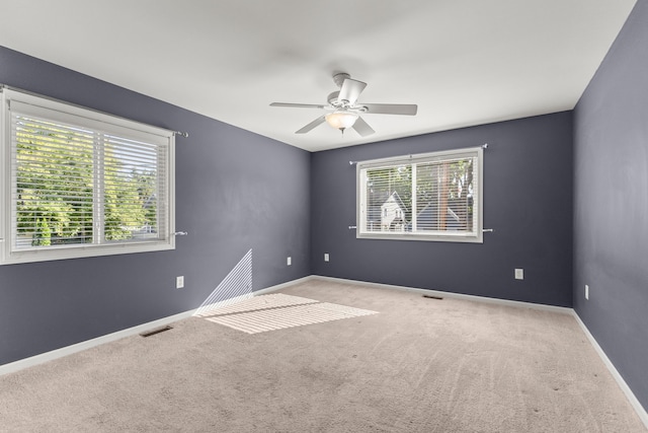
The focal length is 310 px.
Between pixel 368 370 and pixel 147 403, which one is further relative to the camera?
pixel 368 370

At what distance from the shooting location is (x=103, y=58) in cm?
239

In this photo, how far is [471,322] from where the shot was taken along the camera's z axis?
3.27 metres

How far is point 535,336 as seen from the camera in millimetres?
2891

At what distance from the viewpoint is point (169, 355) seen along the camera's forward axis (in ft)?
8.25

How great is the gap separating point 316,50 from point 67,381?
2.88 metres

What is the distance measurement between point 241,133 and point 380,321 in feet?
9.76

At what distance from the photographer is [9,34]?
2.08 metres

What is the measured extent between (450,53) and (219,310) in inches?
139

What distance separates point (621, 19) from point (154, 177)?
12.8 feet

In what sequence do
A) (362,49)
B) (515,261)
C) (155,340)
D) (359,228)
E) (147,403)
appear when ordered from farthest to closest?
(359,228) > (515,261) > (155,340) > (362,49) > (147,403)

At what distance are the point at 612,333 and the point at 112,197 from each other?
421 centimetres

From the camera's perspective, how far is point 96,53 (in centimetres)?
232

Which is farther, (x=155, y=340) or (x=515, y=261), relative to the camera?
(x=515, y=261)

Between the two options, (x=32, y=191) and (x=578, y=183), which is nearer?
(x=32, y=191)

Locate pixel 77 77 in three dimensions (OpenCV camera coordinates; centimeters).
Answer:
(-207, -116, 261)

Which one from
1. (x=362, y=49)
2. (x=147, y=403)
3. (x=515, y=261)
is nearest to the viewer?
(x=147, y=403)

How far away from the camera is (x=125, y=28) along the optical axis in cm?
203

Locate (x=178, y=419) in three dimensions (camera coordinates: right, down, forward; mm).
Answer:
(-803, 1119, 1717)

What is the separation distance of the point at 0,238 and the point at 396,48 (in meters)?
3.12

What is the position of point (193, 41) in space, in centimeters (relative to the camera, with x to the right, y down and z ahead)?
(-91, -122, 217)

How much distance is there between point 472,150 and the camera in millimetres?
4141

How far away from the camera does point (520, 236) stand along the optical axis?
3.85m
